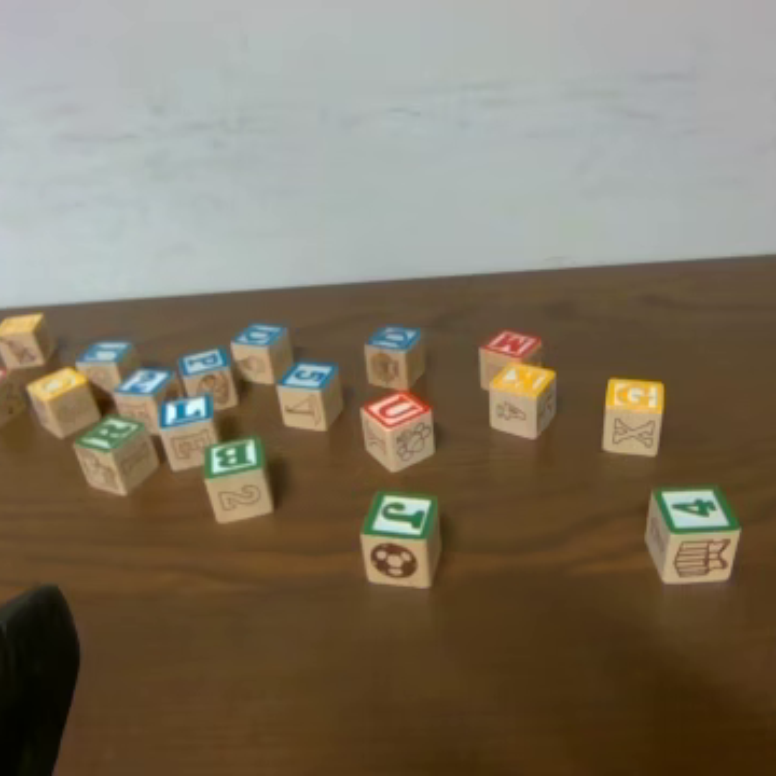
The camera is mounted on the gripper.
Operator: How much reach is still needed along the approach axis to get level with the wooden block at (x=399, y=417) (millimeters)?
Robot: 271 mm in the pointing direction.
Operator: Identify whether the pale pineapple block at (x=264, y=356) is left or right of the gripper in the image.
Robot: Hmm, left.
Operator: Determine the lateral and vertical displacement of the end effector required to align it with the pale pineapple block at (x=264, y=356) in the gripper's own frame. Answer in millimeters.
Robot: Go 103 mm to the left and 108 mm down.
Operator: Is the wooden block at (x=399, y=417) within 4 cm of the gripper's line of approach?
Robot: No
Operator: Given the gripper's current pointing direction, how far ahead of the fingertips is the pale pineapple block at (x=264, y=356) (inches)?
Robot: About 14.4 in, forward only.
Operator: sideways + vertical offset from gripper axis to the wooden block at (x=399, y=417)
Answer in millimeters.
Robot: To center the wooden block at (x=399, y=417) on the tool axis, the gripper moves 9 mm to the left and 105 mm down.
